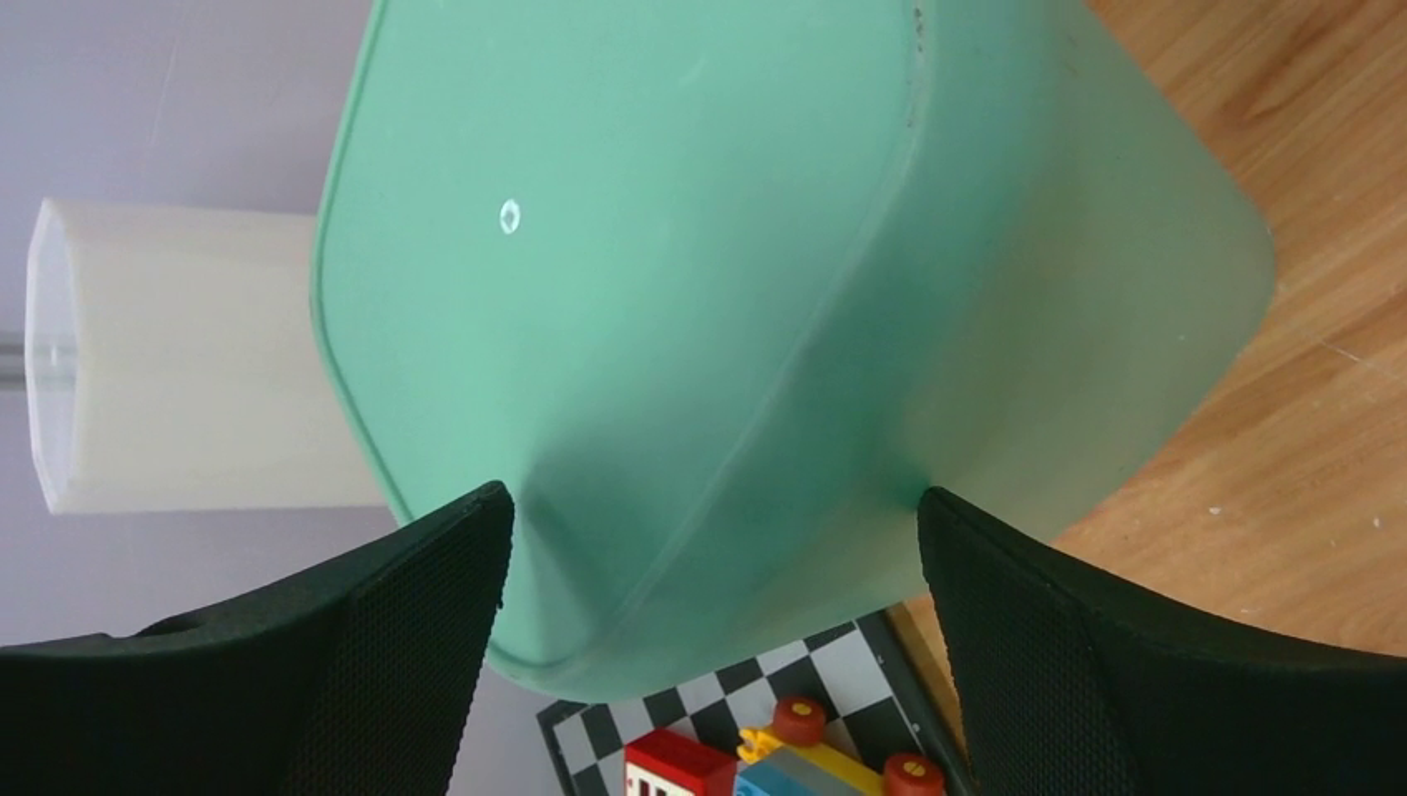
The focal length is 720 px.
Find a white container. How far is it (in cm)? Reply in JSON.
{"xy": [183, 402], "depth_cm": 34.3}
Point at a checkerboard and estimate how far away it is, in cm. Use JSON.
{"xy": [842, 667], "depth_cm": 37.8}
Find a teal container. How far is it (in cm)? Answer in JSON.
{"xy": [778, 261], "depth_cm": 11.3}
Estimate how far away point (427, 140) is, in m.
0.184
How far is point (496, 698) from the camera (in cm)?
56.8
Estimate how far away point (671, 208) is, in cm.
12.9
